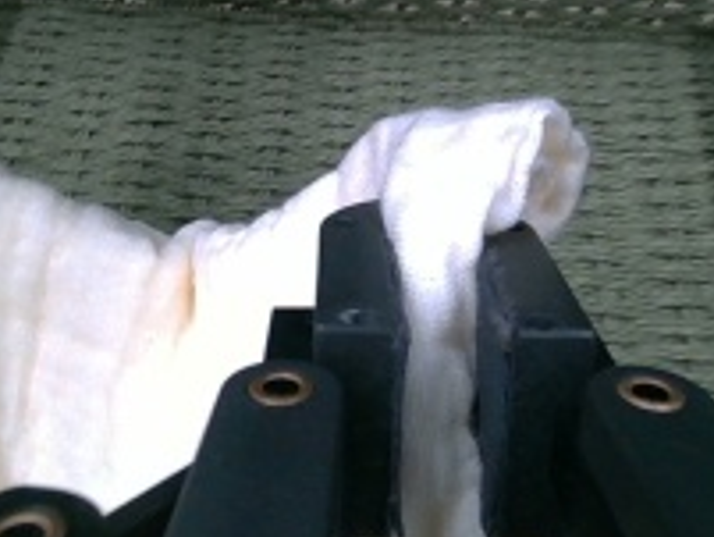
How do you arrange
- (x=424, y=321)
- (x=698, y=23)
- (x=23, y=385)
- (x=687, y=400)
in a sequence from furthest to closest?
(x=698, y=23)
(x=23, y=385)
(x=424, y=321)
(x=687, y=400)

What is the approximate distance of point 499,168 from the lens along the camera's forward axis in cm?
9.2

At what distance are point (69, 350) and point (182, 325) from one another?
0.054ft

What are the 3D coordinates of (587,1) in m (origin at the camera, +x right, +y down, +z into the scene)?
(0.097, -0.112, 0.318)

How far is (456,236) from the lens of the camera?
9.1cm

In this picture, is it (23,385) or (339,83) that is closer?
(23,385)

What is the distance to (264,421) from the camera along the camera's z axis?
0.07 meters

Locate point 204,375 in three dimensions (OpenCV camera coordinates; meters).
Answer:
(-0.022, 0.015, 0.110)

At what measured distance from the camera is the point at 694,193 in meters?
0.30

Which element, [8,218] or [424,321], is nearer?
[424,321]

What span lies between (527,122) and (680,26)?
0.915 ft

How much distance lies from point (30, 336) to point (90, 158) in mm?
203

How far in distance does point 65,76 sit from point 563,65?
0.21m

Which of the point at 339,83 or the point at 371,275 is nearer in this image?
the point at 371,275

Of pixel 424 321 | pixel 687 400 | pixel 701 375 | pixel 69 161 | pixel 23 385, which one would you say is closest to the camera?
pixel 687 400

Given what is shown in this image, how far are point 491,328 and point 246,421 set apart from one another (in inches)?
1.13

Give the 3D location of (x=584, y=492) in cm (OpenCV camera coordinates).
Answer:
(2.0, 2.0, 7.1)

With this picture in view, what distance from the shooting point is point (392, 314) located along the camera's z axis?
77 mm

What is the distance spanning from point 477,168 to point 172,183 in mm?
223

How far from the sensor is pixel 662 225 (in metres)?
0.30

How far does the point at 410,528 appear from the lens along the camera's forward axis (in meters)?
0.08

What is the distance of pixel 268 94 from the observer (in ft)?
1.04

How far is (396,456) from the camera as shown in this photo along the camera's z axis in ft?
0.26
